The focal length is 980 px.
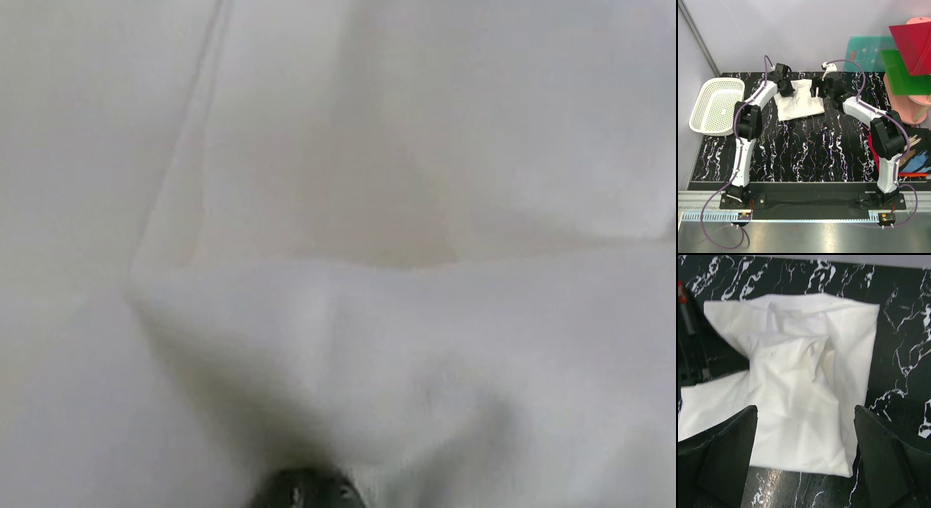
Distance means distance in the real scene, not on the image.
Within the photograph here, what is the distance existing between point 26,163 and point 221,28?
3.6 centimetres

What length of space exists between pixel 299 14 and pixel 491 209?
0.141ft

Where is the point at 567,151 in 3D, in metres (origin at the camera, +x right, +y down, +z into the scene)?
(0.037, -0.016, 0.161)

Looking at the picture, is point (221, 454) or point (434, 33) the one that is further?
point (434, 33)

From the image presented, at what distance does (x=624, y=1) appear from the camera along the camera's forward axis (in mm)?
167

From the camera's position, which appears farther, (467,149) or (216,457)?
(467,149)

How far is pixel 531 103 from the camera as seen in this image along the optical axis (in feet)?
0.53

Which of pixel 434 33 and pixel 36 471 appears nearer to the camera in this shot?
pixel 36 471

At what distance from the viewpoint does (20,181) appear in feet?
0.49

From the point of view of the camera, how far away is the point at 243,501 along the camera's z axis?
0.14m

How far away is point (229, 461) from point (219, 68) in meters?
0.06

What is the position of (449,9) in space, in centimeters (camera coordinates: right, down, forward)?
(1.7, -3.8, 15.9)

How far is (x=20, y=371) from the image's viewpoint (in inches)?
5.61

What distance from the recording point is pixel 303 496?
127mm

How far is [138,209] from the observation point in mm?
154

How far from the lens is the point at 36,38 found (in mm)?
148

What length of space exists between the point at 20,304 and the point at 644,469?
95 millimetres

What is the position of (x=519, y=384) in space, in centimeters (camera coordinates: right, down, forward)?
(2.5, 1.8, 13.5)

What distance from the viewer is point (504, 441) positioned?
0.14 meters

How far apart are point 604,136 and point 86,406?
9.2 cm
